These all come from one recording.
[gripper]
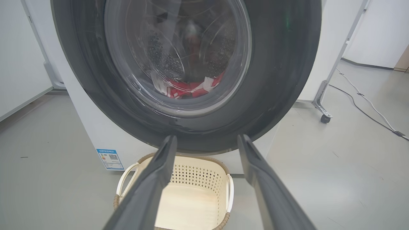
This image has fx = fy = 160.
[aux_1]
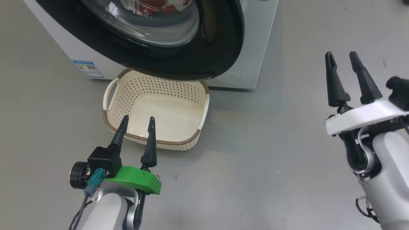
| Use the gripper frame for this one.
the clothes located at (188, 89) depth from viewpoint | 423 mm |
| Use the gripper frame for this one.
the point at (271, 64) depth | 295 mm |
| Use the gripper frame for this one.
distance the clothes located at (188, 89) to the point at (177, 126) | 112 mm |
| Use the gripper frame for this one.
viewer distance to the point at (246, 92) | 337 mm |
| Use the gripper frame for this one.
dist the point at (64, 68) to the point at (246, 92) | 405 mm |
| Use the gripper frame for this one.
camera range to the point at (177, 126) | 373 mm |
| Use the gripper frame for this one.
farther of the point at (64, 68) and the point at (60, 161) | The point at (60, 161) |
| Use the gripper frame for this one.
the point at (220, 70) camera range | 385 mm |
